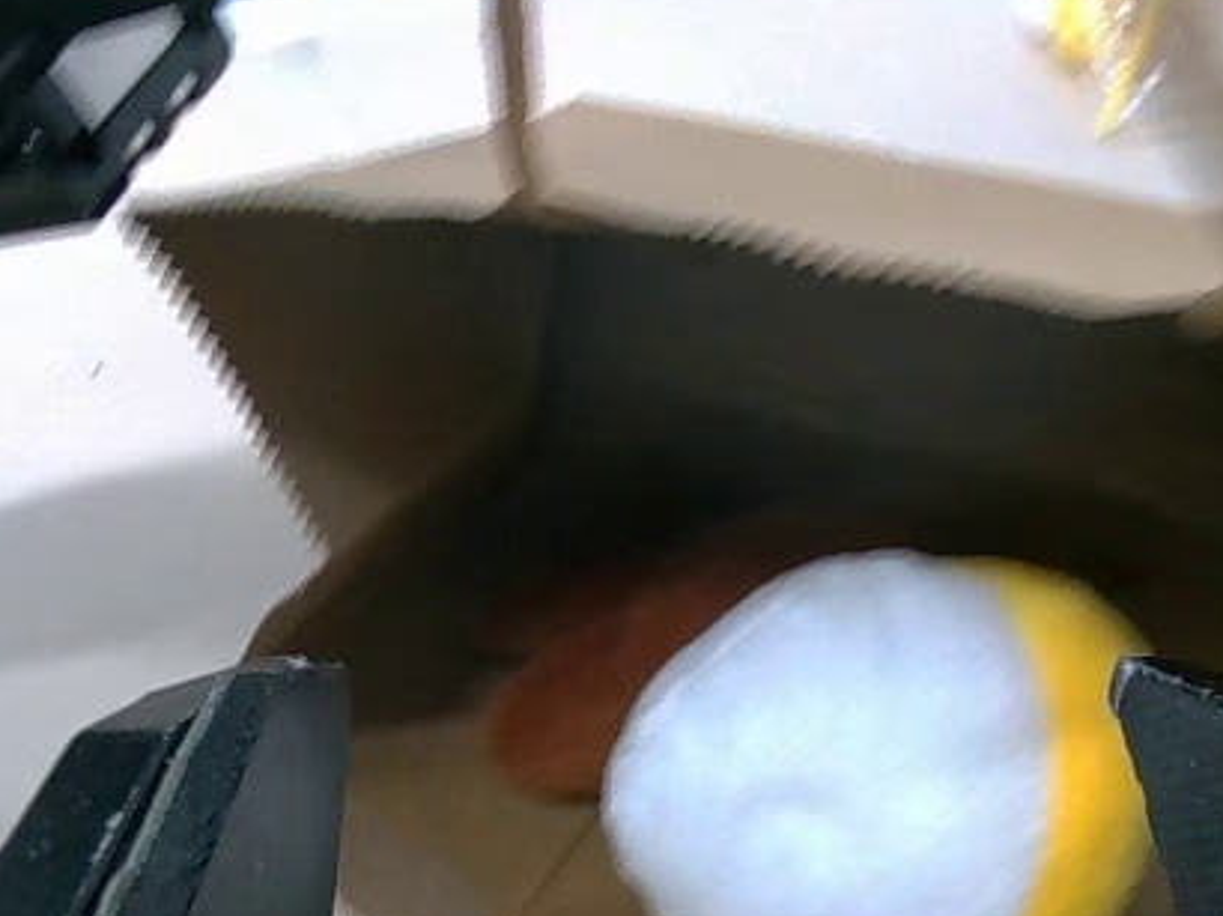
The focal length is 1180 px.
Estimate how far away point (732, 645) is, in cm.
16.9
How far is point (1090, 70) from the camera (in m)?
0.492
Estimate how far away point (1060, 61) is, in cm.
49.9
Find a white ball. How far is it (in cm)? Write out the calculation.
Pixel: (827, 783)
Edges: (607, 783), (1045, 783)
Size in the image = 1045 - 607 = 438 px
Actual size ~ 5.9 cm
Depth = focal length * actual size / size in the image = 1180 * 5.9 / 438 = 15.9 cm
